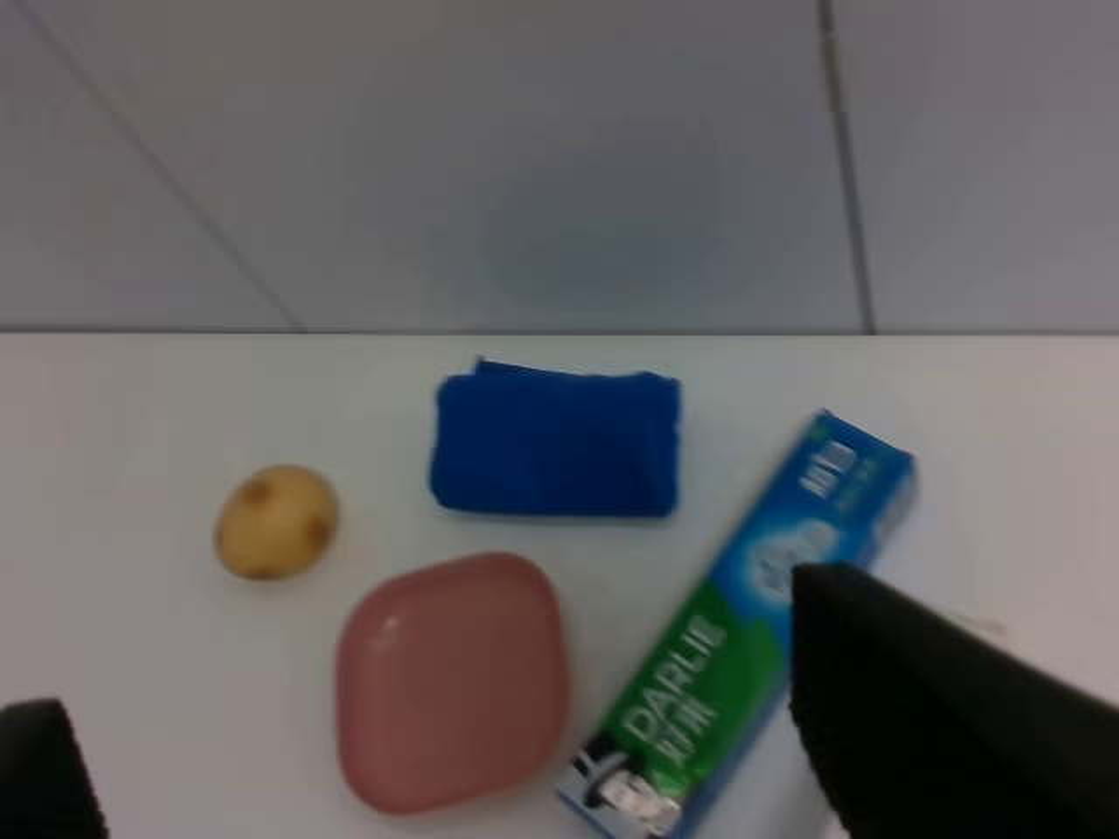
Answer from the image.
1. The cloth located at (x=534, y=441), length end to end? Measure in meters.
0.150 m end to end.
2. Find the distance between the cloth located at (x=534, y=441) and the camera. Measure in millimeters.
Roughly 630 mm from the viewpoint.
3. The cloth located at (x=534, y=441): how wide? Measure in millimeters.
85 mm
